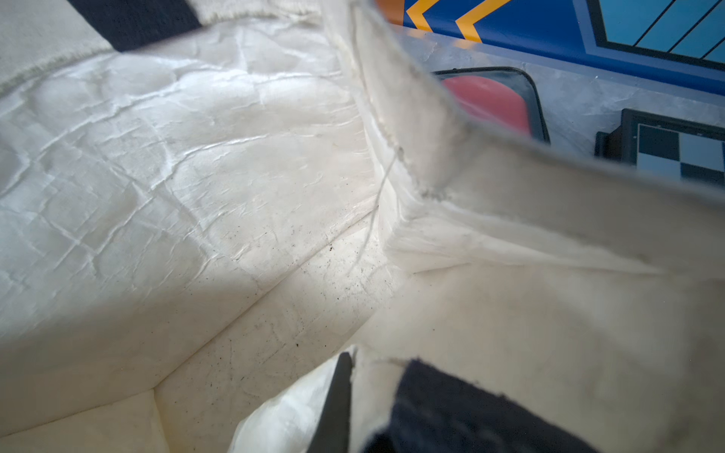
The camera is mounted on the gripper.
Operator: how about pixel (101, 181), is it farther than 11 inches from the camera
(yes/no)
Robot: no
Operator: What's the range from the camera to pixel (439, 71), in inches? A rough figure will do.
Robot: The distance from the camera to pixel (439, 71) is 15 inches.
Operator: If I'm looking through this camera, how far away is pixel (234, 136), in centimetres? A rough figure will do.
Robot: From where the picture was taken, pixel (234, 136) is about 14 centimetres away.
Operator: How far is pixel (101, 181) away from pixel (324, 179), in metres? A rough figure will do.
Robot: As the crow flies, pixel (101, 181) to pixel (324, 179) is 0.12 metres.
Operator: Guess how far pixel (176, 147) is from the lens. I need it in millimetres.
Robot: The z-distance from the camera to pixel (176, 147) is 131 millimetres.
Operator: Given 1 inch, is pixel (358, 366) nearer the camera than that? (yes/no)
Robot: no
